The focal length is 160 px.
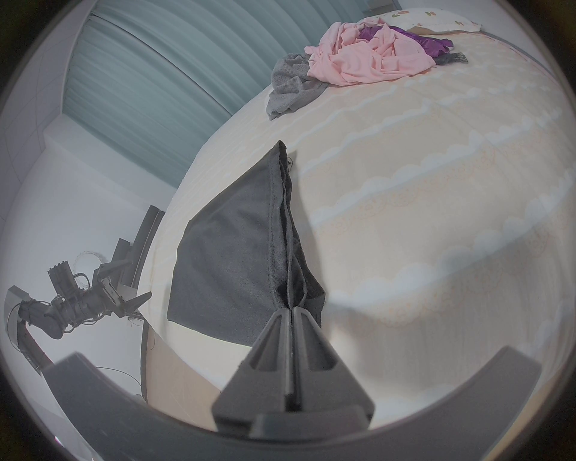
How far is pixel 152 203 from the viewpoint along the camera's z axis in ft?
6.124

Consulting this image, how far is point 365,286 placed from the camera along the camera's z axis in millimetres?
93

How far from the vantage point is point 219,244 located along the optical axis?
19.9cm

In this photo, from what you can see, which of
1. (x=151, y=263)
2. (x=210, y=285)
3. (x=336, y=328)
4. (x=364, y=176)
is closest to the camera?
(x=336, y=328)

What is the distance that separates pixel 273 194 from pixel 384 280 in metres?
0.128

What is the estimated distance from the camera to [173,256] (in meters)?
0.370

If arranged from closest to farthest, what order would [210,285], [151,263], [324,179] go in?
[324,179]
[210,285]
[151,263]

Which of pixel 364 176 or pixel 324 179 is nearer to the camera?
pixel 364 176

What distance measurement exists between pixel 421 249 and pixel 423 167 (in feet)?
0.229

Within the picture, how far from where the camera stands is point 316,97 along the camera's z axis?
0.873 feet

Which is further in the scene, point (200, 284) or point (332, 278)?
point (200, 284)

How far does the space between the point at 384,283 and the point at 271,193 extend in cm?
13.3

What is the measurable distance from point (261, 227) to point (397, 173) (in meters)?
0.138

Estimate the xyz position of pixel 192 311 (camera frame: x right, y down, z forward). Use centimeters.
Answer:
(-13.7, 11.6, 18.5)

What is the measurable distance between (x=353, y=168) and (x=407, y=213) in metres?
0.069

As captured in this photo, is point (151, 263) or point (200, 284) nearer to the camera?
point (200, 284)

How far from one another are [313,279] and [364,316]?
43mm

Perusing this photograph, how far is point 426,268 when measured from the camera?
0.243ft

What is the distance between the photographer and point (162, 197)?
200.5cm

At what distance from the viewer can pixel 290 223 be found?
139 mm

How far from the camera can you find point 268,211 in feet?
0.532

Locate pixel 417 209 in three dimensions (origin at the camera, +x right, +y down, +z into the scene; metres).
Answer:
(0.092, -0.015, 0.090)

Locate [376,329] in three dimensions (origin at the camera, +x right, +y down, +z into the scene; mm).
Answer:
(54, 60, 77)
